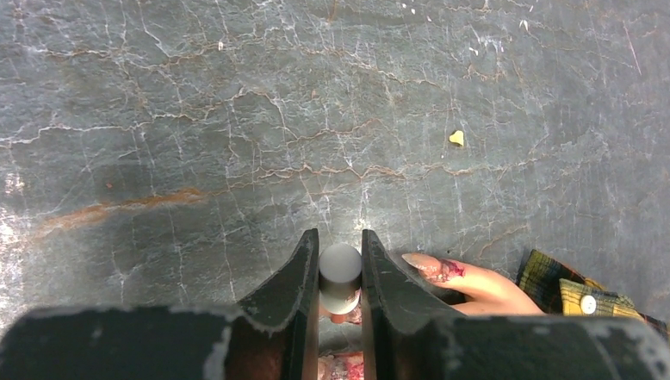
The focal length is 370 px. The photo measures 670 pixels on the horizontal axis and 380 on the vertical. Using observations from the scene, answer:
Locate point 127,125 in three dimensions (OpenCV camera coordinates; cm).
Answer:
(-7.7, -2.4, 14.1)

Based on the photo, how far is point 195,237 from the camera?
6.00 inches

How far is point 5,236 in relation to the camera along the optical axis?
4.79 inches

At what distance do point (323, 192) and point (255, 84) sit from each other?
60 millimetres

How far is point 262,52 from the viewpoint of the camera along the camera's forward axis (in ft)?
0.557

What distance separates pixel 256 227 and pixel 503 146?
19.3 centimetres

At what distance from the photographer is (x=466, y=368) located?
1.21 inches

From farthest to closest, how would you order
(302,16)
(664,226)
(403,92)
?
(664,226) → (403,92) → (302,16)

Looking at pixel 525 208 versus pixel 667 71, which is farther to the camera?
pixel 667 71

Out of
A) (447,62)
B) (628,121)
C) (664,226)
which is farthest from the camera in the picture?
(664,226)

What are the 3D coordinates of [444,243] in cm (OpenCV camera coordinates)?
(6.9, 3.3, 23.1)

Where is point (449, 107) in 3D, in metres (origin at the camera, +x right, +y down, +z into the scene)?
(0.074, -0.053, 0.237)

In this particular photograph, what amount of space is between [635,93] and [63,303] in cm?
53.6

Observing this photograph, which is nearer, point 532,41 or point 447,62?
point 447,62

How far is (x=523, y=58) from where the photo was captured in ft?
0.933

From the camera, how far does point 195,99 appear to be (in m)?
0.154

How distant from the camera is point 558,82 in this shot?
1.025ft

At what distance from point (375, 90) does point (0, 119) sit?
156mm

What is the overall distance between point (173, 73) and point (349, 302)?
11.1 centimetres

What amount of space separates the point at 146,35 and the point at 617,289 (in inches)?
17.92

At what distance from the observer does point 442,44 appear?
23.4cm

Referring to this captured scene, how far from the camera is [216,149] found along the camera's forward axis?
15.8 centimetres

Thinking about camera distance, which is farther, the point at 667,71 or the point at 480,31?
the point at 667,71
